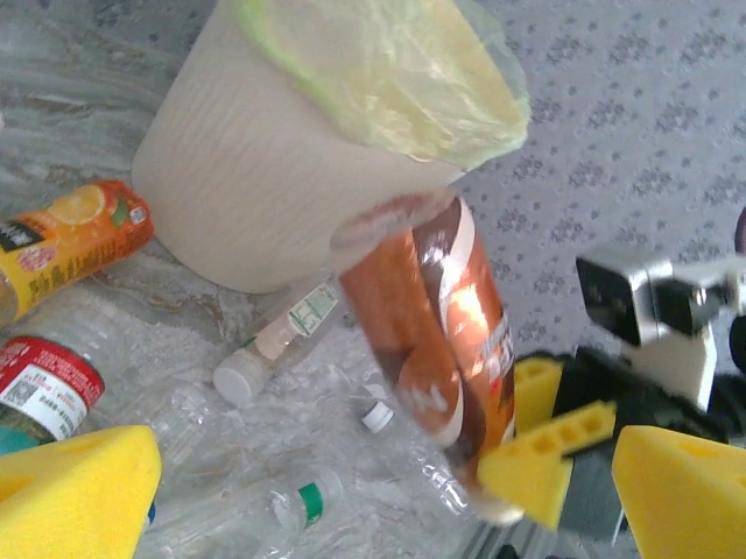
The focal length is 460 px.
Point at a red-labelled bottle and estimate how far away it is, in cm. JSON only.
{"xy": [40, 389], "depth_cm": 25.2}
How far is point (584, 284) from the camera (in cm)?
23.3
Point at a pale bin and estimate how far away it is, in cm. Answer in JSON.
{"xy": [255, 175], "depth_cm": 35.3}
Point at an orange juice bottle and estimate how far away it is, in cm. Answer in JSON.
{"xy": [70, 233], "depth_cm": 31.2}
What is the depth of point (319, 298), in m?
0.470
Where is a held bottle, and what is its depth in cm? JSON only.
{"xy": [438, 338], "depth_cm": 16.8}
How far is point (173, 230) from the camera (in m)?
0.417
